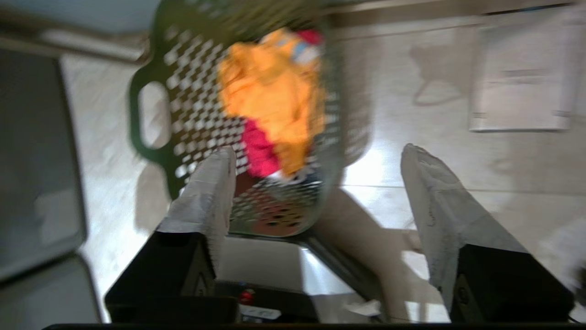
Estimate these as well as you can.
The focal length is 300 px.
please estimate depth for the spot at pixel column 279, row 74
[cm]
60 cm or so.
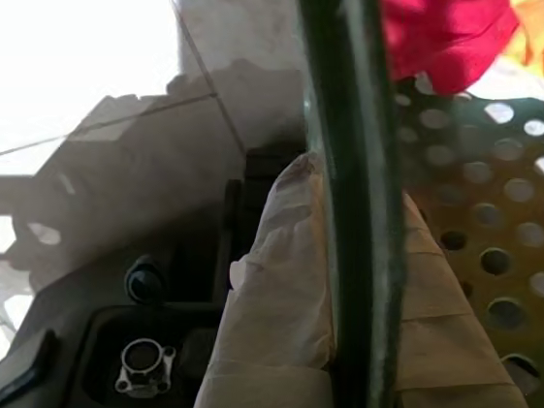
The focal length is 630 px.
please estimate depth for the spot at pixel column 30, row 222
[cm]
57 cm or so.
